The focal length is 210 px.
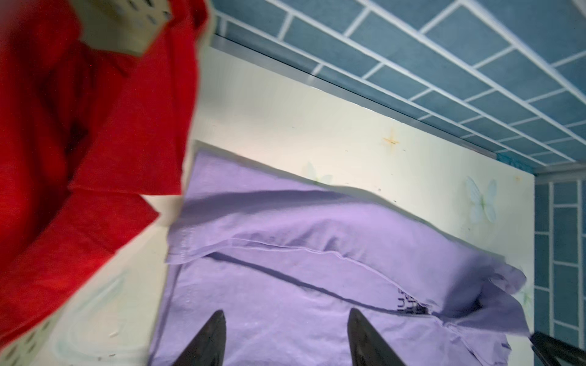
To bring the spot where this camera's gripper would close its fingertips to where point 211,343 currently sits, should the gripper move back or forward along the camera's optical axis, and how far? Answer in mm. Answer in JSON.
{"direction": "back", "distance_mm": 20}

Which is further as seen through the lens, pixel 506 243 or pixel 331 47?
pixel 506 243

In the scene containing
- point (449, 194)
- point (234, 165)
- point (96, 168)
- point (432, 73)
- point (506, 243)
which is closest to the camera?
point (96, 168)

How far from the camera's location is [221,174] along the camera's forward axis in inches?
8.60

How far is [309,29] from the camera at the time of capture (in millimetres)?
213

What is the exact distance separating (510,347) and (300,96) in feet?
2.149

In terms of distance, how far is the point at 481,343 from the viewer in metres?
0.388

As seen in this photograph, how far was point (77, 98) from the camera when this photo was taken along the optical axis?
0.138 metres

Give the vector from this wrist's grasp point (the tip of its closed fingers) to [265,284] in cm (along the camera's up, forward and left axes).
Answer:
(-4.3, 14.0, 2.3)

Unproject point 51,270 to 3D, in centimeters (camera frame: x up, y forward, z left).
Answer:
(-3.4, 10.1, 11.7)

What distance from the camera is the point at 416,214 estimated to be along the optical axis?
13.42 inches

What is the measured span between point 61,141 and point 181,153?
0.251 feet

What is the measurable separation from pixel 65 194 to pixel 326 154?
0.247 metres

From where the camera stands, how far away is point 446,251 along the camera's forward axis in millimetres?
364

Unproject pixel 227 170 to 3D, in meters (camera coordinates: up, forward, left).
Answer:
(0.026, 0.221, 0.064)

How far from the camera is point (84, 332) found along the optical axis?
17.2 cm

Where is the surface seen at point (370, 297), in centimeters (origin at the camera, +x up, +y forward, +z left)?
(-13.7, 29.6, -12.2)

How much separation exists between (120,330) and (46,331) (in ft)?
0.163

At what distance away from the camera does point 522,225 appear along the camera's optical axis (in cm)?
48.3

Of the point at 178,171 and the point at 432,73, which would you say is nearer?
the point at 178,171

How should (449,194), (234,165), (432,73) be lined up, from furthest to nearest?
(449,194) > (432,73) > (234,165)

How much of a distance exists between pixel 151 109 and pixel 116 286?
155mm

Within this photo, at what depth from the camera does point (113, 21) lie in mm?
181

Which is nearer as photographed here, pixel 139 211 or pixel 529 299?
pixel 139 211

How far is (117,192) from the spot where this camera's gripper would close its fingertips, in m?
0.110

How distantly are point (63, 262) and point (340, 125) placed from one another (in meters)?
0.283

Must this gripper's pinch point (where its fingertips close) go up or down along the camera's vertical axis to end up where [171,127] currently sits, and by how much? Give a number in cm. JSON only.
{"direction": "up", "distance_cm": 8.9}
